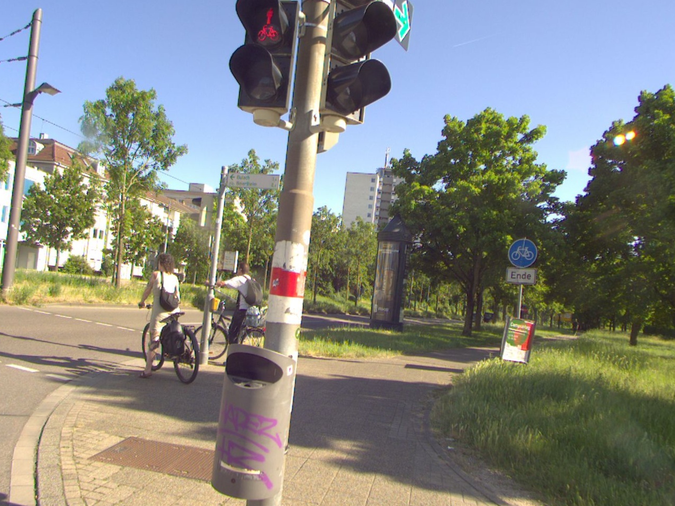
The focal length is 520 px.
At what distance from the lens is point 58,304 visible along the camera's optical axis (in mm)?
16144

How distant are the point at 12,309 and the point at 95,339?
482 centimetres

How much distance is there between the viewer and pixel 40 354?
8081mm

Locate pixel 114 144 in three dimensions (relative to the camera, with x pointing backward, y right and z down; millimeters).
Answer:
(-20248, -8664, -4029)

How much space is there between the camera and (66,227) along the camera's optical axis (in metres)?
48.0

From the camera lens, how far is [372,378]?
30.9 ft

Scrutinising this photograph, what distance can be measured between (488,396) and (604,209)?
817 inches

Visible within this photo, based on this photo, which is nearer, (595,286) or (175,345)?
(175,345)

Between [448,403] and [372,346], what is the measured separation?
6672 millimetres

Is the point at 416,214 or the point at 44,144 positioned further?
the point at 44,144

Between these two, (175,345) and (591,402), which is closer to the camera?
(175,345)

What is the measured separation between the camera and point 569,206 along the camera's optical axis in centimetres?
3107

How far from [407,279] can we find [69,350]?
16.7 m

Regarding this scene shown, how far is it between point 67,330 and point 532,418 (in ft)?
32.0

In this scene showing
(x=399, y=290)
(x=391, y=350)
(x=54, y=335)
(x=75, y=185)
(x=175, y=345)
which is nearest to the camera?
(x=175, y=345)

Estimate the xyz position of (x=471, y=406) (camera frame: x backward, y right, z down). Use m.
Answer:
(-6.81, 1.75, 1.95)

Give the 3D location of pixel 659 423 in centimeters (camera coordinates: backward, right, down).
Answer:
(-655, 403, 206)

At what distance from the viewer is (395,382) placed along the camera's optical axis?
356 inches

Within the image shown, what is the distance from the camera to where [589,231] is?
25.7 m

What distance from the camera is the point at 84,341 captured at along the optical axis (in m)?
10.1

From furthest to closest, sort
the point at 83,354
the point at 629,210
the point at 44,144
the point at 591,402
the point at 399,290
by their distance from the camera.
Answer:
the point at 44,144, the point at 629,210, the point at 399,290, the point at 83,354, the point at 591,402

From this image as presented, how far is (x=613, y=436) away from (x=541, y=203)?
73.3 ft

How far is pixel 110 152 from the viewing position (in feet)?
66.0
